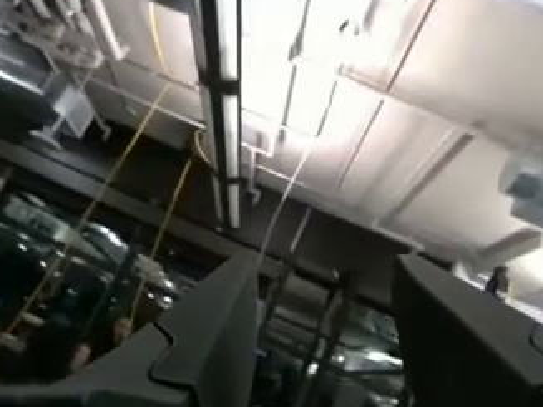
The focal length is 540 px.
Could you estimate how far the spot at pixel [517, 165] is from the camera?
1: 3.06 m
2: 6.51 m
1

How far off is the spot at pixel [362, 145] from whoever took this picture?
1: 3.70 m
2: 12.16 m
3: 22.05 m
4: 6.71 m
1

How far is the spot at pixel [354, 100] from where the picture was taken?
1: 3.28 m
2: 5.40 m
1

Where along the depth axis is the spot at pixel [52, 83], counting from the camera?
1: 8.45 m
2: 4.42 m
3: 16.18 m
2

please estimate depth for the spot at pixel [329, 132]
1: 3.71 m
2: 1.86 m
1

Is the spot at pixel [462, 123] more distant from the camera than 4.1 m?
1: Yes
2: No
2

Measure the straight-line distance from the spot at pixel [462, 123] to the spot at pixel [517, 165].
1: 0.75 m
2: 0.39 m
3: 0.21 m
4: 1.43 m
2

